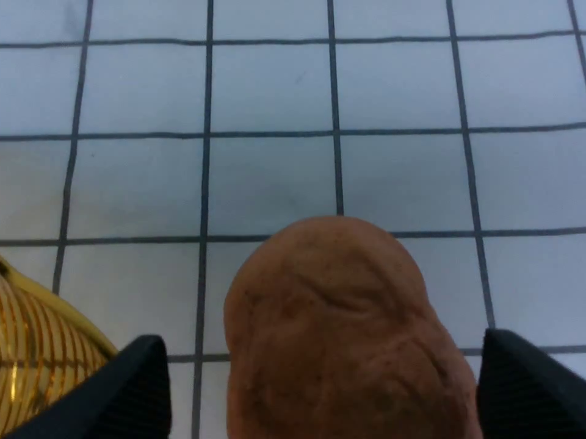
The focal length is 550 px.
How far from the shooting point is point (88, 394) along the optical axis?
0.090m

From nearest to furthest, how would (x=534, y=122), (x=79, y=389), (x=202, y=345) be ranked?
(x=79, y=389) → (x=202, y=345) → (x=534, y=122)

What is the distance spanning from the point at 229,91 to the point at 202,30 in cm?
2.9

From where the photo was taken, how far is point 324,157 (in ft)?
0.655

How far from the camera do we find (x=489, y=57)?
21.4 centimetres

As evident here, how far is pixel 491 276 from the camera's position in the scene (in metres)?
0.185

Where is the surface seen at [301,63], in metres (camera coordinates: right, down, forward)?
(0.003, -0.060, 0.213)

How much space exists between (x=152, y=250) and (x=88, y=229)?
0.93 inches

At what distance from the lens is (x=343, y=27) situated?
218 millimetres

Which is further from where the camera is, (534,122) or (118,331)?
(534,122)

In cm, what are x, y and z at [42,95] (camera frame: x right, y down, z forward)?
(-9.2, -4.6, 20.9)

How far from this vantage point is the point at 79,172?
199 mm

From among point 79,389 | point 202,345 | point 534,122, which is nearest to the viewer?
point 79,389

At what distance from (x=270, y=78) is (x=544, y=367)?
15.0cm

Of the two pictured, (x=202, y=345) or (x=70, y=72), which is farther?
(x=70, y=72)

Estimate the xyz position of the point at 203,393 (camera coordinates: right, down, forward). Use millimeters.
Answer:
(-28, 55, 174)

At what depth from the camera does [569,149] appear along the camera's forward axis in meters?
0.201

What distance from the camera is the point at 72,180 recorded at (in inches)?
7.79

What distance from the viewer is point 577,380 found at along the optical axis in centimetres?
9.0

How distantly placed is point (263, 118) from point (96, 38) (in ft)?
0.239

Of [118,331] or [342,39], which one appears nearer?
[118,331]

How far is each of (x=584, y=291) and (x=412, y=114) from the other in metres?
0.085

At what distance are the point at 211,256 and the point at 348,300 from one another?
0.074 metres
